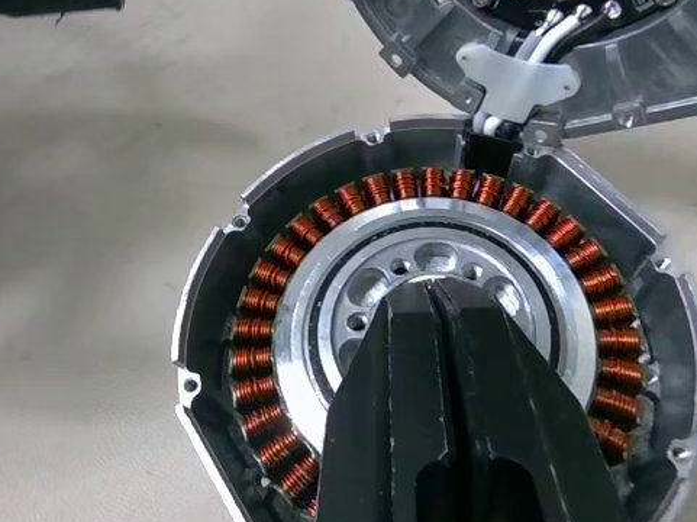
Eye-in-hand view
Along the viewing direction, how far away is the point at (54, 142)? 16 cm.
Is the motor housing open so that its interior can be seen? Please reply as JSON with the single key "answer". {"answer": "yes"}
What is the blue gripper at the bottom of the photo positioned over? The gripper is black, not blue; it is over the open motor.
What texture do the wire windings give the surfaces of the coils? A ridged, finely striped texture
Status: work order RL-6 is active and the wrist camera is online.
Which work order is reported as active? RL-6
